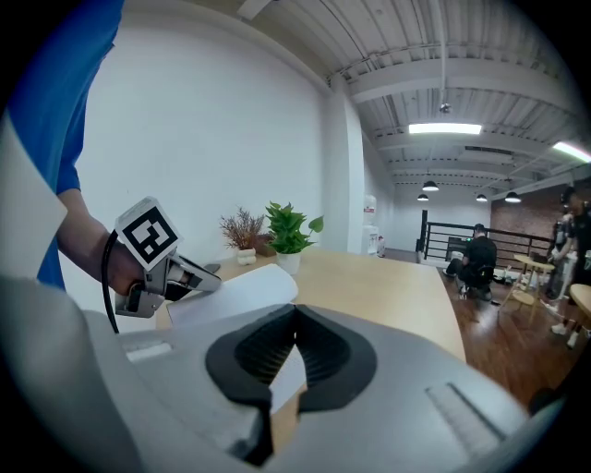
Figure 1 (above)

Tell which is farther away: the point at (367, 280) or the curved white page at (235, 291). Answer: the point at (367, 280)
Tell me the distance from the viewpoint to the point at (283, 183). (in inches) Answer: ~41.0 inches
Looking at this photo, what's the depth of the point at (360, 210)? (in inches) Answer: ~65.0 inches
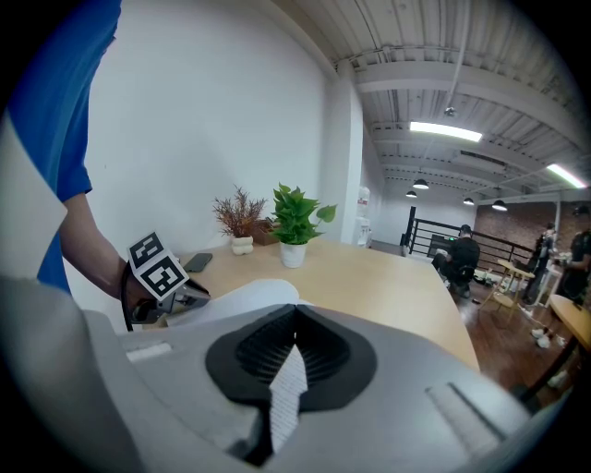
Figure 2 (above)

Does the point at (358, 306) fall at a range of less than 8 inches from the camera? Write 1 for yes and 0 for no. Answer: 0
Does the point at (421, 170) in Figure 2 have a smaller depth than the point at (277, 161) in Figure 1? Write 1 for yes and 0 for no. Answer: 0
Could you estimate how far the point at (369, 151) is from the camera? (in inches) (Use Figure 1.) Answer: ~107.8 inches
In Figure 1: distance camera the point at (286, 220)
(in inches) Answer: ~19.9 inches
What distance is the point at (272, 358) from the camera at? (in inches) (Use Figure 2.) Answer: ~2.8 inches
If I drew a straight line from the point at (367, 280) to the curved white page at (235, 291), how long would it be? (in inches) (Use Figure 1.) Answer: ~18.4 inches
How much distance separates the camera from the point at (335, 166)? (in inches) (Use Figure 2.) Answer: ~53.1 inches
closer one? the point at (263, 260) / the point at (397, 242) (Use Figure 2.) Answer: the point at (263, 260)
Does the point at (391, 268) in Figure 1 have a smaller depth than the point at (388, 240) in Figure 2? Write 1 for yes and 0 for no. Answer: 1
